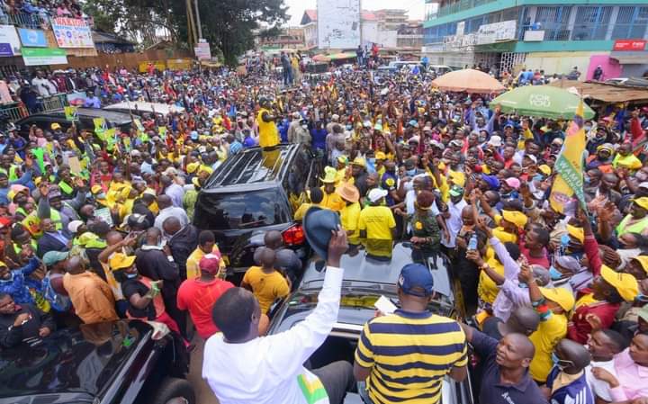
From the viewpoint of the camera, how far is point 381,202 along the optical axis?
451 centimetres

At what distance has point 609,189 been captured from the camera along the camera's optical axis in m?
4.85

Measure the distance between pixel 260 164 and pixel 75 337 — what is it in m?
3.31

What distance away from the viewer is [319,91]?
17.9 m

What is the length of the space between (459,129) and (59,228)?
27.6 ft

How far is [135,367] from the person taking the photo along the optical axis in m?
2.70

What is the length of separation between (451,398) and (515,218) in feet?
8.09

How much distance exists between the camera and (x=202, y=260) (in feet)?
10.2

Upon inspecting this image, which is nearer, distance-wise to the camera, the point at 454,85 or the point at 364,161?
the point at 364,161

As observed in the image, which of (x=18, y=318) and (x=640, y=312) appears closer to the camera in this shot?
(x=640, y=312)

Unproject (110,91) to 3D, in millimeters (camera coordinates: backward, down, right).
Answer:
(-18172, -5539, -10695)

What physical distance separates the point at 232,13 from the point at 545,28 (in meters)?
25.0

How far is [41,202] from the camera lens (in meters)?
5.00

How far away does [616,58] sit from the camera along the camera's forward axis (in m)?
21.9

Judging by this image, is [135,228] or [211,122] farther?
[211,122]

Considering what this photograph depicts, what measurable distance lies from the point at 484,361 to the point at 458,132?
6.72 metres

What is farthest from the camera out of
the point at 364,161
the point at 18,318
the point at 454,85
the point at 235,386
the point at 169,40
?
the point at 169,40

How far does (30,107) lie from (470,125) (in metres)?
15.4

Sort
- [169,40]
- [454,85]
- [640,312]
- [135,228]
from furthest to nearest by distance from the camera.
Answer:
[169,40], [454,85], [135,228], [640,312]

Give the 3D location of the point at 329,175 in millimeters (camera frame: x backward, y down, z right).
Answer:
(-5336, -397, 86)

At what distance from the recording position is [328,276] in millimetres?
1626

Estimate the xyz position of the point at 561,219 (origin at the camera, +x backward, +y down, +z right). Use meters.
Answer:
(-4.20, 0.20, 2.74)

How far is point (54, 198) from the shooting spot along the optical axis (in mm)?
5309
